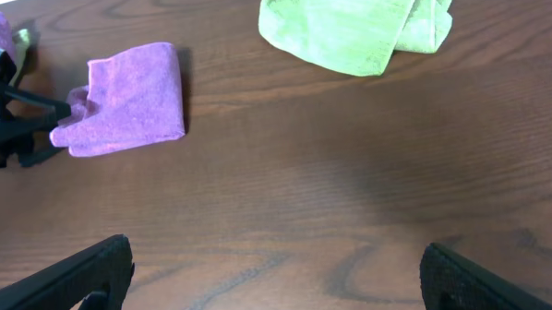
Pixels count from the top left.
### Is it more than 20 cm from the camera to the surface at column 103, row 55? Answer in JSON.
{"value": true}

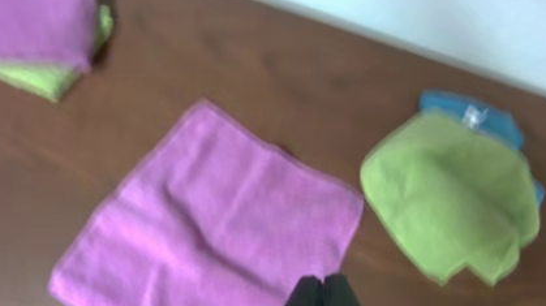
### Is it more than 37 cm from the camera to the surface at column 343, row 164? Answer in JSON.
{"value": true}

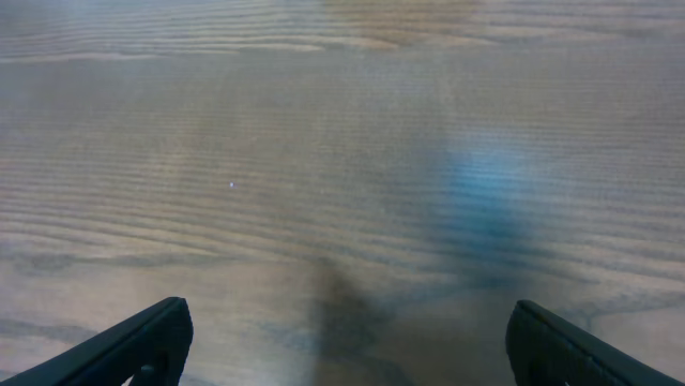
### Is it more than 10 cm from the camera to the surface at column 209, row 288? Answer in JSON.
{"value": true}

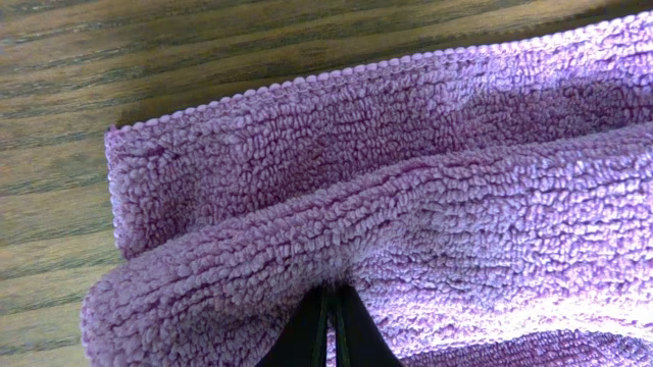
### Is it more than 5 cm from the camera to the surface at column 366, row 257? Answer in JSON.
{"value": true}

